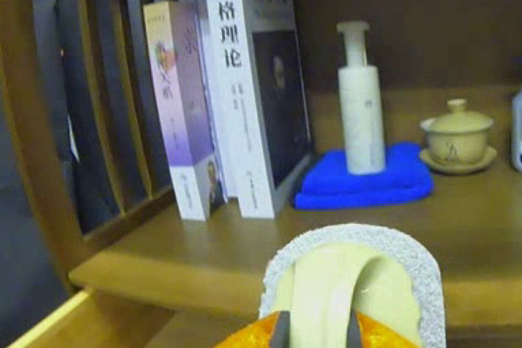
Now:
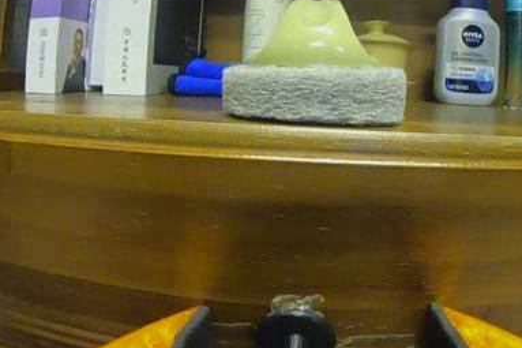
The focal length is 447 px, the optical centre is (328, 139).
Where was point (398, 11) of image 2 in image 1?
[480, 69]
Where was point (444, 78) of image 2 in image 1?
[520, 154]
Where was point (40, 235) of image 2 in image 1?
out of view
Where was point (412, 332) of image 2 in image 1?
out of view
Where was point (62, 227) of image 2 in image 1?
out of view
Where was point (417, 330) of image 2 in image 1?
out of view
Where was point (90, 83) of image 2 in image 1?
[231, 195]
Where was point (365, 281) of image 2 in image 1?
out of view
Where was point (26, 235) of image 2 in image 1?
out of view
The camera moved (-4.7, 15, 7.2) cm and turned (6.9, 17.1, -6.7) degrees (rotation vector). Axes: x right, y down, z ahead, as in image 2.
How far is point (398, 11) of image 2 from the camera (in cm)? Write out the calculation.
Match in image 1: (480, 69)
Lens distortion: too large to triangulate
Depth ≈ 47.9 cm
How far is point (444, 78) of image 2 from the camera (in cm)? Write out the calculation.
Match in image 1: (520, 154)
Lens distortion: too large to triangulate
Depth ≈ 40.1 cm
